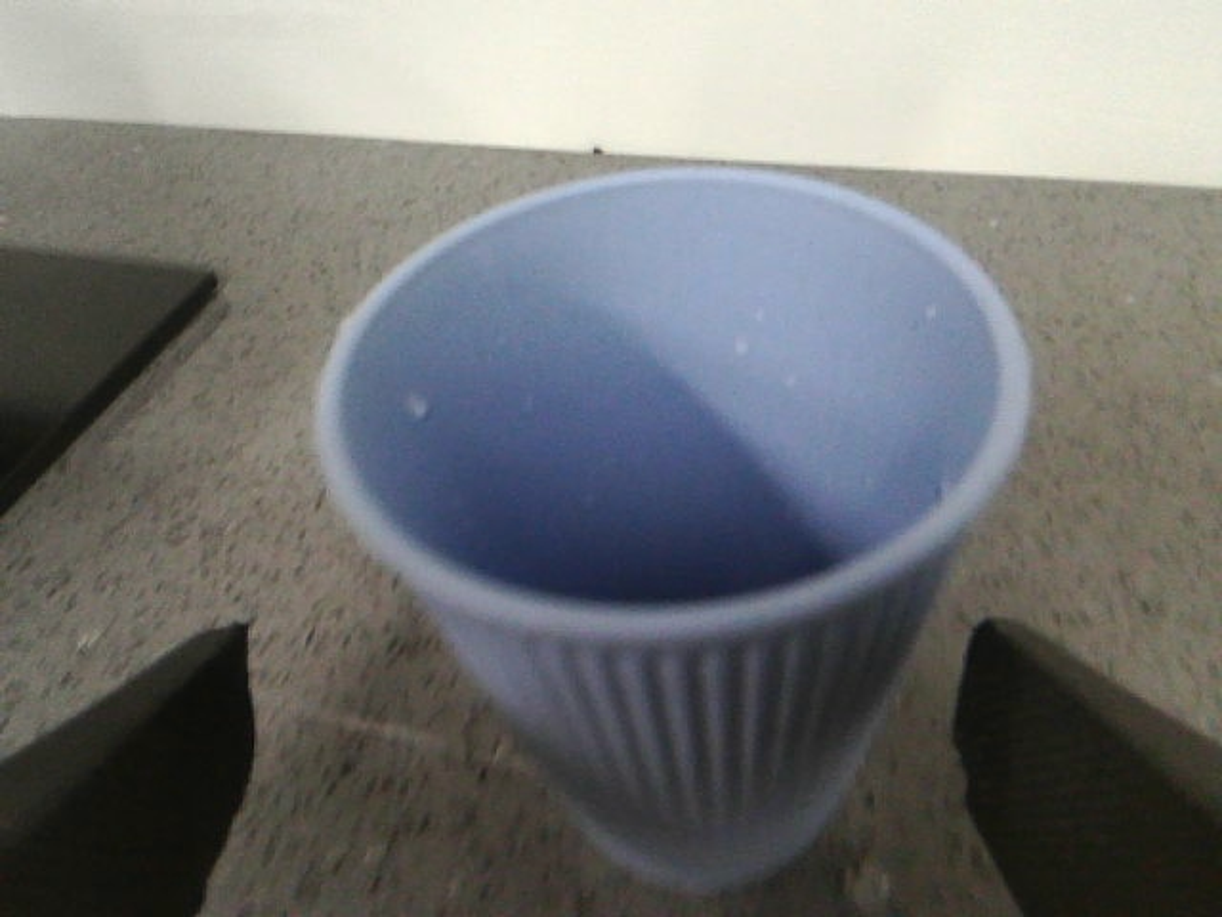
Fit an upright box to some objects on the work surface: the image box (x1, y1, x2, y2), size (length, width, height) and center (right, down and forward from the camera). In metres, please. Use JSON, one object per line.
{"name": "blue plastic cup", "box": [317, 168, 1029, 890], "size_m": [0.078, 0.078, 0.107], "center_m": [0.012, 0.023, 0.150]}

